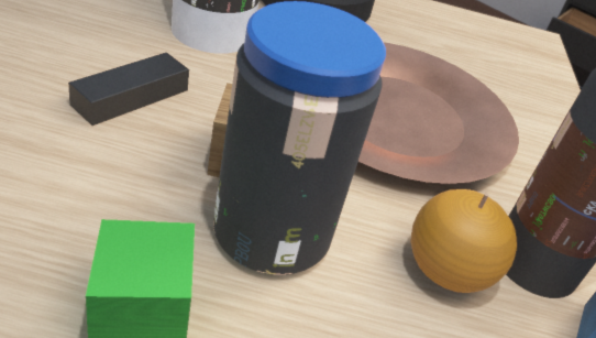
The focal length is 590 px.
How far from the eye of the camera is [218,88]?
1.578 ft

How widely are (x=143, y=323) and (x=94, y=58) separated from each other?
10.67 inches

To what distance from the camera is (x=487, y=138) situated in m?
0.48

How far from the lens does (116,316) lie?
0.28 meters

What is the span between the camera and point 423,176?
42.0 centimetres

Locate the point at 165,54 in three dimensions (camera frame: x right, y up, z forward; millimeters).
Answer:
(-105, 91, 465)

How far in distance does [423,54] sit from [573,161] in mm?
262

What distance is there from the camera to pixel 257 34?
269 mm

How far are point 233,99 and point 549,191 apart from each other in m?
0.19

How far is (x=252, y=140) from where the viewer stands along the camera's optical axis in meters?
0.29

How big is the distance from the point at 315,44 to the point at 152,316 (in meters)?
0.15

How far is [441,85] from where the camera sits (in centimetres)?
53.6

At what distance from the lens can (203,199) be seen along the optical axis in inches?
15.17

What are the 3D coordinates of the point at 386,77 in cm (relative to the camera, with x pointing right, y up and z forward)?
(8.2, 8.5, 53.6)

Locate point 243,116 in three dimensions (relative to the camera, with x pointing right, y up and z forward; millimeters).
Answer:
(-27, 26, 286)

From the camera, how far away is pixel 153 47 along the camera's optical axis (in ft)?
1.67
